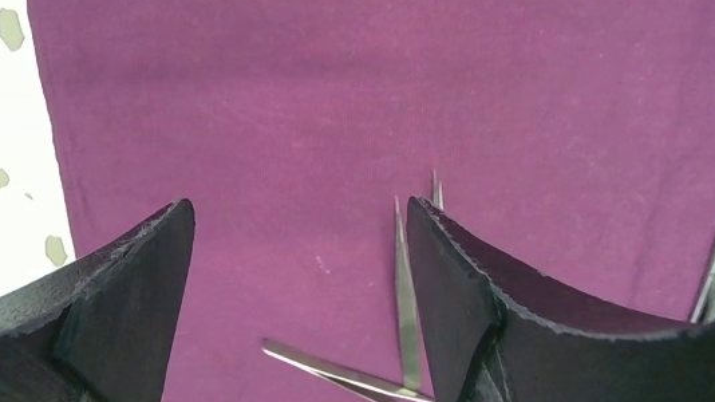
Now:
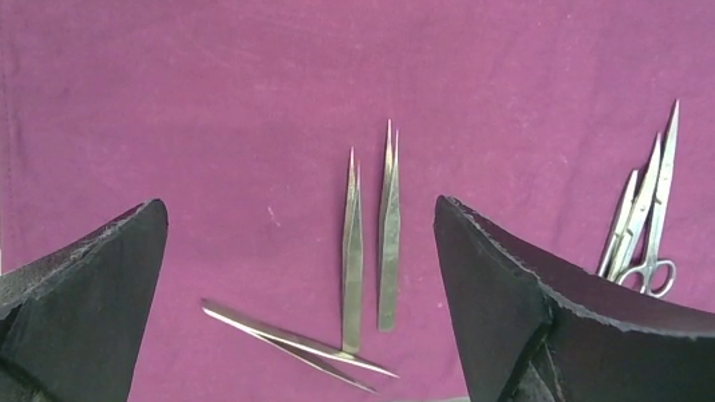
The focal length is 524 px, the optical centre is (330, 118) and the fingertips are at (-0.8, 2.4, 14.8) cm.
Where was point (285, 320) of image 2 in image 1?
[343, 358]
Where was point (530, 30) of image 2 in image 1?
[591, 63]
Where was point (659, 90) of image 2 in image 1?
out of view
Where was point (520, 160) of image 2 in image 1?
[587, 200]
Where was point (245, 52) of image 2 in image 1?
[280, 113]
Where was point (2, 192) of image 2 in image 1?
[76, 247]
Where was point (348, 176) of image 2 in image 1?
[395, 224]
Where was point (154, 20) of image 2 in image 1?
[190, 91]
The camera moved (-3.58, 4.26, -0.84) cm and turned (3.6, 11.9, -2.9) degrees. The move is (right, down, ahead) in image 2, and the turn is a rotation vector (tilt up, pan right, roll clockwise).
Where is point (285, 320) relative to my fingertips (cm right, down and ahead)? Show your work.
Match in image 1: (343, 358)
Lens distortion: small
With the camera's turn undone = (343, 358) rotated by (-3.6, -11.9, 2.9) degrees = (218, 402)
Parallax in y = 402 - 320 = 82 px
Pixels from centre = 402 - 118 = 284 px
Depth = (focal length * move down - pixels from centre * move ahead) / parallax = (524 * 4.26 - 284 * (-0.84)) / 82 = (2232.24 - (-238.56)) / 82 = 2470.8 / 82 = 30.1 cm
Right of the camera = (x - centre x) * depth / focal length = (285 - 330) * 30.1 / 524 = -2.6 cm
Down from the camera = (y - centre y) * depth / focal length = (320 - 118) * 30.1 / 524 = 11.6 cm
Offset = (right, down, depth) - fingertips = (-2.6, 11.6, 30.1) - (-0.8, 2.4, 14.8) = (-1.8, 9.2, 15.3) cm
Would the fingertips close on that exact spot? no
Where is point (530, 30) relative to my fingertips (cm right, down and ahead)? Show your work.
Match in image 1: (591, 63)
Lens distortion: small
With the camera's turn undone = (591, 63) rotated by (-3.6, -11.9, 2.9) degrees = (467, 109)
Parallax in y = 109 - 30 = 79 px
Pixels from centre = 109 - 118 = -9 px
Depth = (focal length * move down - pixels from centre * move ahead) / parallax = (524 * 4.26 - (-9) * (-0.84)) / 79 = (2232.24 - 7.56) / 79 = 2224.68 / 79 = 28.2 cm
Right of the camera = (x - centre x) * depth / focal length = (530 - 330) * 28.2 / 524 = 10.8 cm
Down from the camera = (y - centre y) * depth / focal length = (30 - 118) * 28.2 / 524 = -4.7 cm
Offset = (right, down, depth) - fingertips = (10.8, -4.7, 28.2) - (-0.8, 2.4, 14.8) = (11.6, -7.1, 13.4) cm
Would the fingertips close on that exact spot? no
